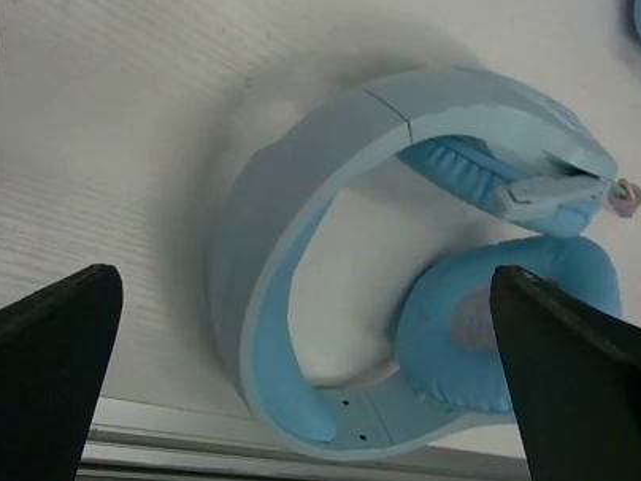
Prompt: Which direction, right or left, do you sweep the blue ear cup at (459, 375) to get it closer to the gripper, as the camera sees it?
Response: left

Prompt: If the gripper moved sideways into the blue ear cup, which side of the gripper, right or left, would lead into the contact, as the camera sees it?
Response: right

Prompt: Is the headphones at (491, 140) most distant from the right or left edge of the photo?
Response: left

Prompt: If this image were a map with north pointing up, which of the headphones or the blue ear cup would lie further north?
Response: the headphones

